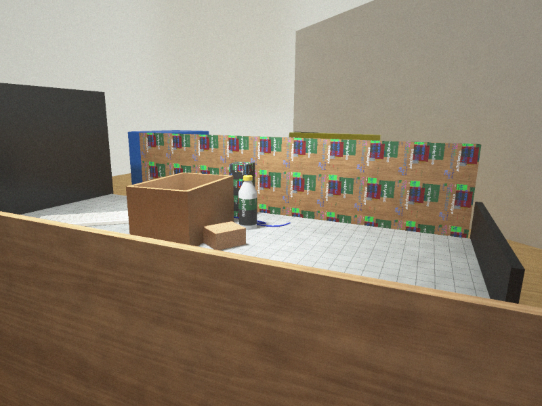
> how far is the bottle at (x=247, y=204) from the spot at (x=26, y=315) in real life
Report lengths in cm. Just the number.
65.2
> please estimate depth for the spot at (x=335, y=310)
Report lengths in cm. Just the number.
48.9
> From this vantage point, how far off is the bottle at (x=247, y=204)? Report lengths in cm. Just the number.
117.9
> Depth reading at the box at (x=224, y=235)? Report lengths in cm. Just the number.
101.2
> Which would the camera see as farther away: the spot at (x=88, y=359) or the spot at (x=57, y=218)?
spot at (x=57, y=218)
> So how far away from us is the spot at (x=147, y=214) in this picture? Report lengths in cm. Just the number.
101.9
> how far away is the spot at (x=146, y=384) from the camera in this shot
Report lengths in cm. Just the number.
67.8
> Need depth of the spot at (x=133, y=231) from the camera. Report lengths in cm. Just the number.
104.9
